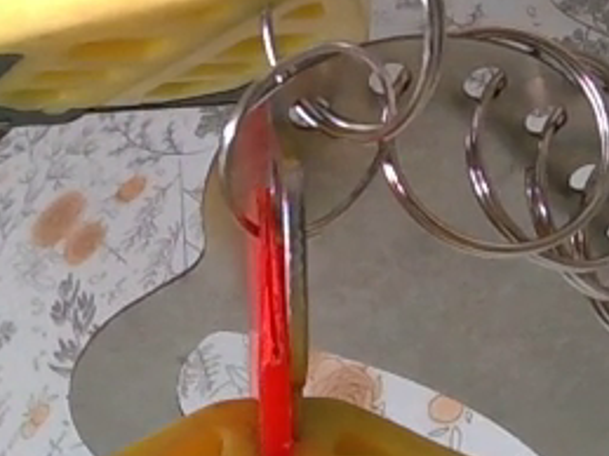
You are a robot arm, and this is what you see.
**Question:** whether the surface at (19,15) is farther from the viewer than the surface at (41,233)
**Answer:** no

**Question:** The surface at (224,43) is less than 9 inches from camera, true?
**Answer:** yes

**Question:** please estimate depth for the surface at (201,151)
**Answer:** approximately 20.0 inches

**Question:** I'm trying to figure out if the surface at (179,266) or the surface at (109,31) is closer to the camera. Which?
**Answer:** the surface at (109,31)

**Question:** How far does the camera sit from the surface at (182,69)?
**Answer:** approximately 4.3 inches

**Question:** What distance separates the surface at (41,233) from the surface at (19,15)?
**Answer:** approximately 18.7 inches

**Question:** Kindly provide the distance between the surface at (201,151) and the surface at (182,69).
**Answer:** approximately 15.7 inches

